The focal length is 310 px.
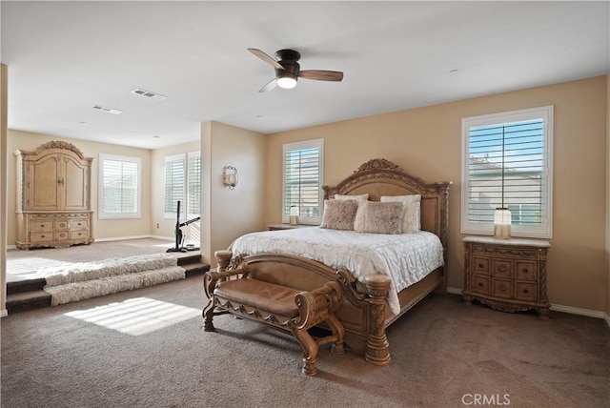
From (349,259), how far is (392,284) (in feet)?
1.32

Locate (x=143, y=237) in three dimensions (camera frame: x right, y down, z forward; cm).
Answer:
(-444, 93, 851)

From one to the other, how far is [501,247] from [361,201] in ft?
6.18

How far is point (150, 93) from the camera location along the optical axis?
14.0 ft

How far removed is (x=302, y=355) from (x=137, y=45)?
3.17 m

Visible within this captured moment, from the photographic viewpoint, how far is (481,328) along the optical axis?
10.4 feet

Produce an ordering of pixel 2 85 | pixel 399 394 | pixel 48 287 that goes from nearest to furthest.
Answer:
pixel 399 394
pixel 2 85
pixel 48 287

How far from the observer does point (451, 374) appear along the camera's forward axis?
231 centimetres

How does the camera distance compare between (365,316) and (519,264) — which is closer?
(365,316)

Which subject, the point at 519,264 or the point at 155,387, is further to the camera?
the point at 519,264

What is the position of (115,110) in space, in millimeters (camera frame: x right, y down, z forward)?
(-3069, -1523, 5020)

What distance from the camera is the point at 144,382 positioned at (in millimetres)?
2166

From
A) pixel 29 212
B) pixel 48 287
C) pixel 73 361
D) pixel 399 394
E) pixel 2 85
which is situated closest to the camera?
pixel 399 394

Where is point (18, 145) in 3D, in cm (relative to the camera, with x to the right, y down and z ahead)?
(-603, -123, 651)

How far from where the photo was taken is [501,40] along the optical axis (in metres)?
2.79

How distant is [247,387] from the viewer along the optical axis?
212cm

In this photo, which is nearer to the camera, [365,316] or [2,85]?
[365,316]

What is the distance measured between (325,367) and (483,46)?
3171mm

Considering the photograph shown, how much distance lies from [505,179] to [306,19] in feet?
10.6

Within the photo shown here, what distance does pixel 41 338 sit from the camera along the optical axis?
9.33ft

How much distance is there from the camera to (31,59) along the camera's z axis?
126 inches

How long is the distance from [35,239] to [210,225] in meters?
3.94

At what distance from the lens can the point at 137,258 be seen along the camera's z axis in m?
5.09
